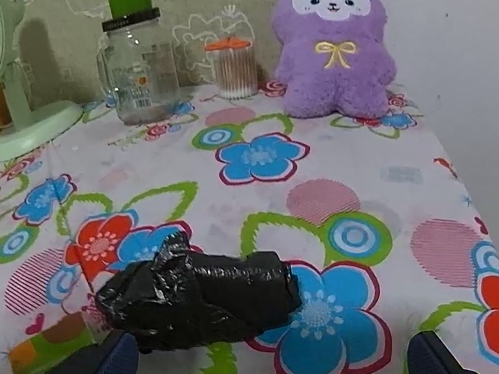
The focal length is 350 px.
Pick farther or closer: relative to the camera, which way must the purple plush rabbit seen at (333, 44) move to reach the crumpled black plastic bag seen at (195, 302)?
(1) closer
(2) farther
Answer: 1
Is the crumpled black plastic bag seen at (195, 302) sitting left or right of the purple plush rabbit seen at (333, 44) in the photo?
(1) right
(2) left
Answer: 2
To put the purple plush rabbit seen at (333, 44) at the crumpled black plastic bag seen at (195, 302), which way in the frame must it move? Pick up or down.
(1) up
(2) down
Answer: 2
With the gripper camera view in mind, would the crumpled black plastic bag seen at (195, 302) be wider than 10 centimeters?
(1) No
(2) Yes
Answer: 1
